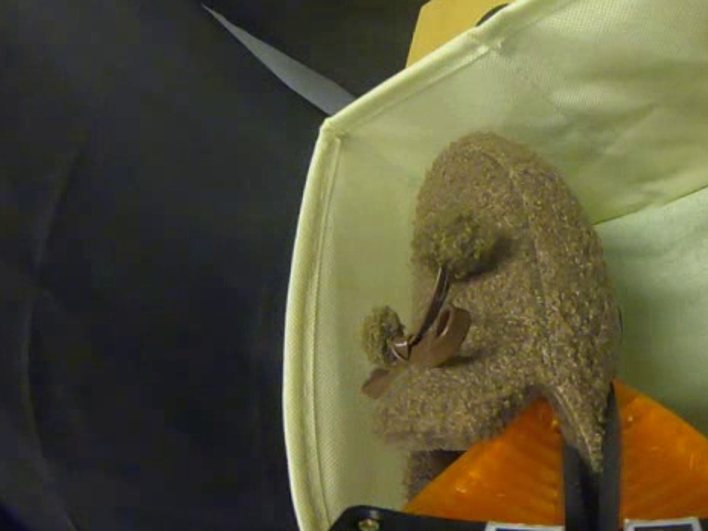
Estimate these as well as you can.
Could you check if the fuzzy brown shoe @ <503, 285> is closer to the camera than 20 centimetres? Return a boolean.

true

